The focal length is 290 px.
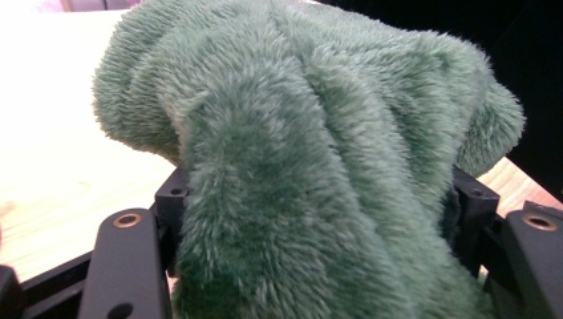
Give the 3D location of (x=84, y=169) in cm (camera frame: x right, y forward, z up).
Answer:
(-14.5, 21.0, -0.7)

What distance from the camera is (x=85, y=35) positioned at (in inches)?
12.23

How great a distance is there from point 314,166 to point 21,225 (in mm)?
206

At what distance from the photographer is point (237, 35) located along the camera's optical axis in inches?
3.01

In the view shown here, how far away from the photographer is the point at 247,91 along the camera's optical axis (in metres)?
0.07

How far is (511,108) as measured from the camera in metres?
0.09

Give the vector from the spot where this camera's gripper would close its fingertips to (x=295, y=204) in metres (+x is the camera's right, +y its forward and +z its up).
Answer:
(-0.007, -0.051, -0.002)

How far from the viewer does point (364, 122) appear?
0.07 meters

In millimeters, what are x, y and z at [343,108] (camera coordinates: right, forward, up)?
(14, 67, 12)

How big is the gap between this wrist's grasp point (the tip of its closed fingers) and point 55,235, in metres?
0.17

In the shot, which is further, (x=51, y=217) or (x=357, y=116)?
(x=51, y=217)

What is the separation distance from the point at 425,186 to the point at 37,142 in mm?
264

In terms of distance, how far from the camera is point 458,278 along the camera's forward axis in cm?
6.2

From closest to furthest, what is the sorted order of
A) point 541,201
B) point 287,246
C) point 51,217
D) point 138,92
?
point 287,246 → point 138,92 → point 51,217 → point 541,201

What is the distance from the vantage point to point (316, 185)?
0.204ft

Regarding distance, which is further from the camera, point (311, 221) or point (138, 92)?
point (138, 92)

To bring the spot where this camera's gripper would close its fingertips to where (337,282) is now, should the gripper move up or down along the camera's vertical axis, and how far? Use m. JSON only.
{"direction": "down", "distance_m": 0.017}

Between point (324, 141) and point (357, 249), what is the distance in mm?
24

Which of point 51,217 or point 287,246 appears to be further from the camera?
point 51,217

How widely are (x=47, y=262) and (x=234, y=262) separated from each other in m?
0.17

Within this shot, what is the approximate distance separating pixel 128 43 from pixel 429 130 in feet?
0.29

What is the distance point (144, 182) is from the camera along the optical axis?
21.2cm

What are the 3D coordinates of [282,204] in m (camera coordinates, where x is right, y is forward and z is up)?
(0.000, 0.063, -0.010)

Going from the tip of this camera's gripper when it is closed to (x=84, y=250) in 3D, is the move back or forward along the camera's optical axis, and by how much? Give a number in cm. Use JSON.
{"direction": "forward", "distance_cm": 6.2}

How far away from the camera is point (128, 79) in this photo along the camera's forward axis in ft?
0.28

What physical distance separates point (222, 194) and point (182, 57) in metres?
0.04

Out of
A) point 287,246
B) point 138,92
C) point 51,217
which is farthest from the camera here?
point 51,217
